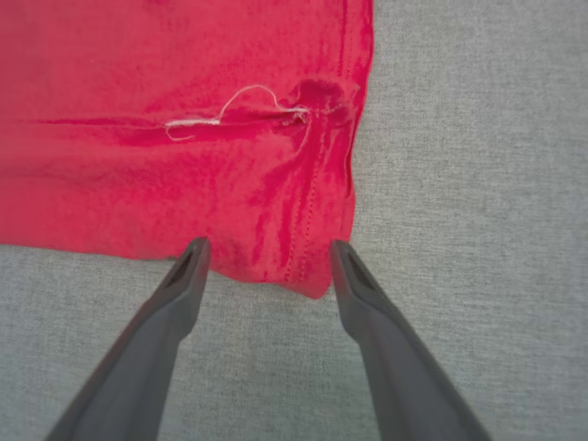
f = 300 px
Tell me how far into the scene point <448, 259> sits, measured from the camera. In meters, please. It's about 0.128 meters away.
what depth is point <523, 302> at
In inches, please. It's about 4.9 inches away.
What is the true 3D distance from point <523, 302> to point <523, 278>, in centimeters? I get 0.9 centimeters.
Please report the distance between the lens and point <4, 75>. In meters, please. It's roughly 0.145 meters from the lens.
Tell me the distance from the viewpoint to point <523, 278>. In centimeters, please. Roughly 12.6 centimeters.
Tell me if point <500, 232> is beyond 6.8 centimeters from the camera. yes
